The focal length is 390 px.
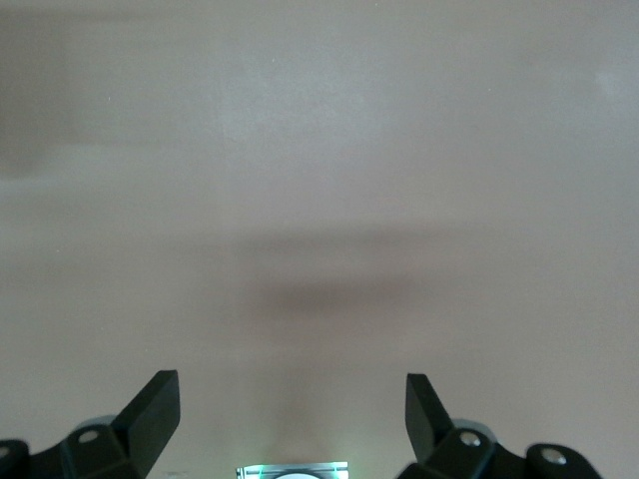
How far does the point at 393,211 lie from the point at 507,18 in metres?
0.31

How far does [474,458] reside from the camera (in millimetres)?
97

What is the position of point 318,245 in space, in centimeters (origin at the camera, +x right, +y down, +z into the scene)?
(-0.6, 0.8, 59.7)

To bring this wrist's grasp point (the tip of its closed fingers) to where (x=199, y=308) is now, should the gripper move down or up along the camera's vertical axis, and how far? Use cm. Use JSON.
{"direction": "down", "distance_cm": 4.8}

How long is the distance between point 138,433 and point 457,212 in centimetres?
55.3

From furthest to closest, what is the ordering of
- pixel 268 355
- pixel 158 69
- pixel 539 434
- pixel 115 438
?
1. pixel 539 434
2. pixel 268 355
3. pixel 158 69
4. pixel 115 438

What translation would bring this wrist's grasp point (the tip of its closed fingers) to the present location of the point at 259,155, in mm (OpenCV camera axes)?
(-82, -186, 403)

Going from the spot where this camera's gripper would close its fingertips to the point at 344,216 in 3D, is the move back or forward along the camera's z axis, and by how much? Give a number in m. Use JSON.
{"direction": "forward", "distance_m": 0.425}

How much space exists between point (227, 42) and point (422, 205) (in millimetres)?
365

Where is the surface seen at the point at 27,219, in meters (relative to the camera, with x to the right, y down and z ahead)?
(-0.445, -0.033, 0.578)

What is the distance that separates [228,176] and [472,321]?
452 millimetres

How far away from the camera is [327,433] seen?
26.30 inches

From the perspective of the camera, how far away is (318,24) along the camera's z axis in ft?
1.74

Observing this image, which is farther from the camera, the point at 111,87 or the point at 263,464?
the point at 263,464

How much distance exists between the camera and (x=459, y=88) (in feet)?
1.82

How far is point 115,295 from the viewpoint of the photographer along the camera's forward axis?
0.61 metres

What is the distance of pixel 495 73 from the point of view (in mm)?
550

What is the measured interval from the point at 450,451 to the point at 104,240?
0.61m

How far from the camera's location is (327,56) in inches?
21.28

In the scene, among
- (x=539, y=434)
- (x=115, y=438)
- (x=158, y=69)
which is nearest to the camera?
(x=115, y=438)

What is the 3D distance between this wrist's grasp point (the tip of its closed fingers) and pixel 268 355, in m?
0.49

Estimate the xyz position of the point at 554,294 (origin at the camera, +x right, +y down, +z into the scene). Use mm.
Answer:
(378, 88, 623)

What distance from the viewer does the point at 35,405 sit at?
64.2cm

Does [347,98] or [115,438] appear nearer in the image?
[115,438]

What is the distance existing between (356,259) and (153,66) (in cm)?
40.6

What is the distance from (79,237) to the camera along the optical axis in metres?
0.59

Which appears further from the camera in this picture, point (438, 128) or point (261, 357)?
point (261, 357)
